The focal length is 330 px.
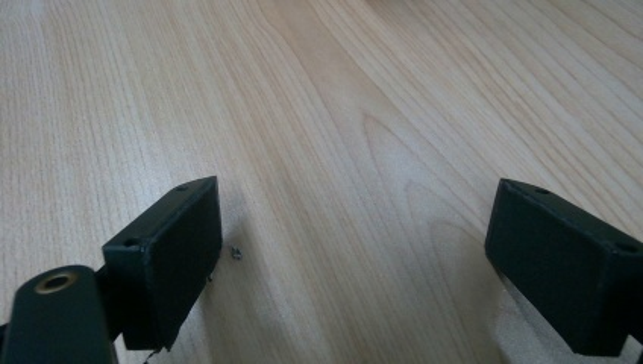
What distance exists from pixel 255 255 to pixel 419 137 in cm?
7.0

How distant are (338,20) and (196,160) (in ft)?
0.297

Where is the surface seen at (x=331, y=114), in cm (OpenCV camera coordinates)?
(0.4, -2.5, 12.5)

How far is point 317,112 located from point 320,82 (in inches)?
0.61

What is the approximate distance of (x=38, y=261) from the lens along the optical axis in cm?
10.0

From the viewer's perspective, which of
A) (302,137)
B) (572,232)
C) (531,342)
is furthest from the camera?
(302,137)

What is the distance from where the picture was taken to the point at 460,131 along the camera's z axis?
0.121m

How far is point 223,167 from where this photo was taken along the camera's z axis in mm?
115

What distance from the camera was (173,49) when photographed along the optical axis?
0.466ft

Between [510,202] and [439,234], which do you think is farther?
[439,234]

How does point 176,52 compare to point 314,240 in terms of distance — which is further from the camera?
point 176,52

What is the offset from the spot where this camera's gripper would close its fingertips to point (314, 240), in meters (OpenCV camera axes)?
(-0.011, 0.012, -0.010)

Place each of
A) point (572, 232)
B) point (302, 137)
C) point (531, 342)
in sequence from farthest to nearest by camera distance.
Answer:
point (302, 137) > point (531, 342) > point (572, 232)

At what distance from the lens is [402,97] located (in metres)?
0.128

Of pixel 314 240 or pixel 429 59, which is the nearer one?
pixel 314 240

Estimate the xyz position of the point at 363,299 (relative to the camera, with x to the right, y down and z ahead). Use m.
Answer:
(0.012, 0.034, 0.094)

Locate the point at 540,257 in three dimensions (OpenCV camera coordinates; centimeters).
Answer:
(4.8, 1.7, 7.2)

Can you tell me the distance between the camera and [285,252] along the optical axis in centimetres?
10.1

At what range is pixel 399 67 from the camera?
136mm

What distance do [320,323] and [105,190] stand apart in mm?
84

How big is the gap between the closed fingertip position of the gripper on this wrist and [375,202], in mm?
10

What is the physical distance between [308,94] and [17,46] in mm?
131

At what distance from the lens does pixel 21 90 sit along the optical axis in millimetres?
132

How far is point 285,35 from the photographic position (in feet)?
0.476

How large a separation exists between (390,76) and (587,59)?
0.084 m

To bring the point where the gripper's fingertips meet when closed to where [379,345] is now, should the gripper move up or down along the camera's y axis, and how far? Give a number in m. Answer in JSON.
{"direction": "down", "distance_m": 0.038}

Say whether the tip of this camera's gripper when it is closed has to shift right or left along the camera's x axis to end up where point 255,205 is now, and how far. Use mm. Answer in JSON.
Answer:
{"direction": "left", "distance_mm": 30}
